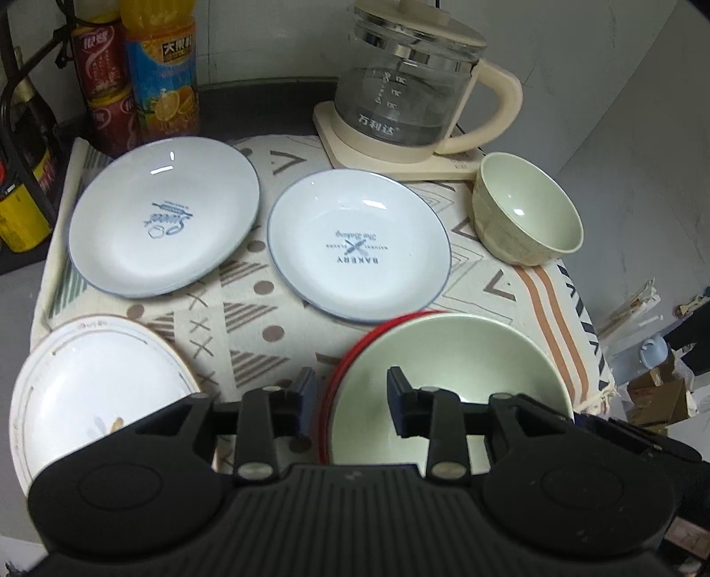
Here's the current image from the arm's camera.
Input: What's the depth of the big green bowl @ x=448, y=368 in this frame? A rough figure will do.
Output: 0.21 meters.
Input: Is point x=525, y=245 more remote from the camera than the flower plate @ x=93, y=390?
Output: Yes.
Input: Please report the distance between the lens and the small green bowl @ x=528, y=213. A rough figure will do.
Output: 0.39 meters.
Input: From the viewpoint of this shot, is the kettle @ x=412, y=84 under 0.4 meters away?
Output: Yes.
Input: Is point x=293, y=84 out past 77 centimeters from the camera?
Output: No.
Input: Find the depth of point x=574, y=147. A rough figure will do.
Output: 0.77 meters.
